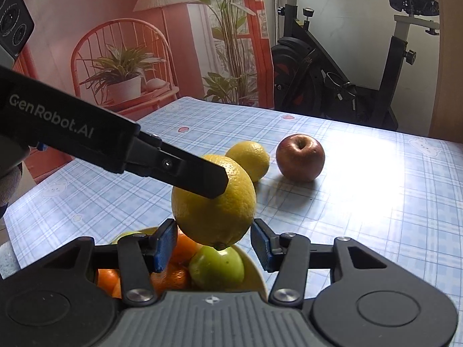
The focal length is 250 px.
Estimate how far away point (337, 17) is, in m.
1.064
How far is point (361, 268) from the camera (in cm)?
6.9
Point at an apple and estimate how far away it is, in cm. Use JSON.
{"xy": [300, 157], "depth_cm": 29.1}
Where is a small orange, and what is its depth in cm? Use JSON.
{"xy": [185, 249], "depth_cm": 20.3}
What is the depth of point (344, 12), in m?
1.010
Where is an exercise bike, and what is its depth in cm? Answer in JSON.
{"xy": [310, 83], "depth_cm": 110.5}
